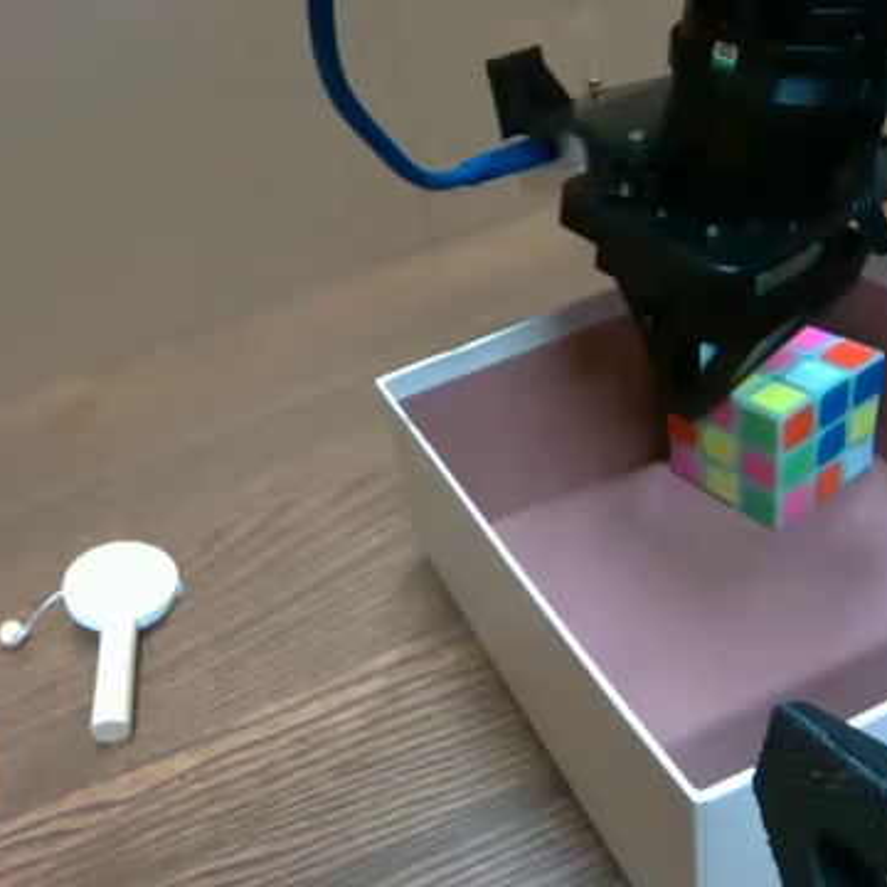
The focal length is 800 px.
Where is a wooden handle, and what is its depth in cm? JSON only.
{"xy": [117, 636], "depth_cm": 33.0}
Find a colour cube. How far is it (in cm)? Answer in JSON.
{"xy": [774, 452], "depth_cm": 29.4}
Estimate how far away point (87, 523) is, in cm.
43.2
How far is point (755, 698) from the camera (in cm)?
25.6
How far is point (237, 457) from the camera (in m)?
0.449
